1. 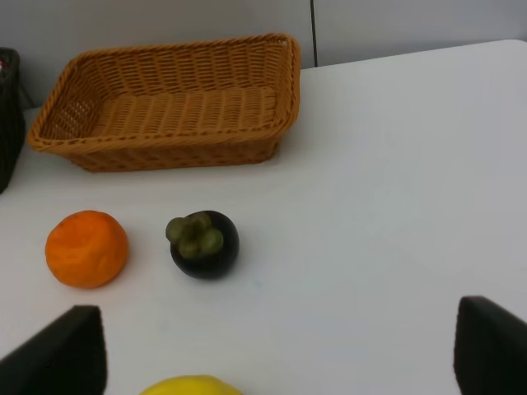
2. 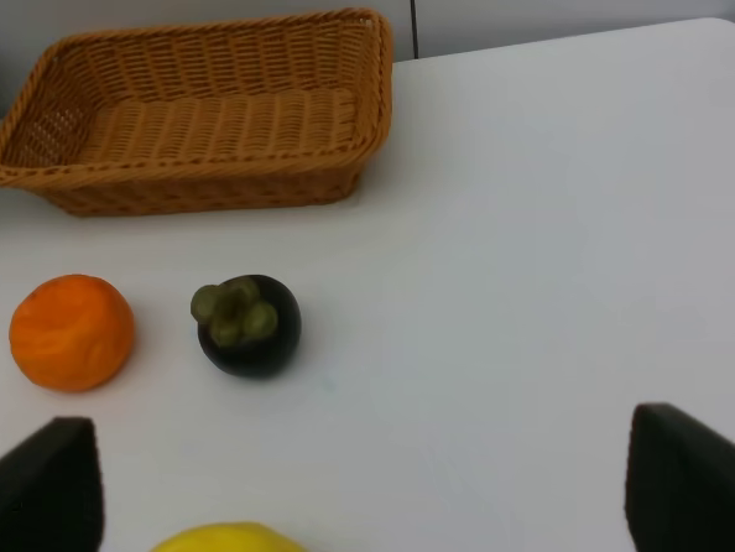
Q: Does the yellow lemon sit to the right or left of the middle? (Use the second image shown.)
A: left
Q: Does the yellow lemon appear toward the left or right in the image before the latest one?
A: left
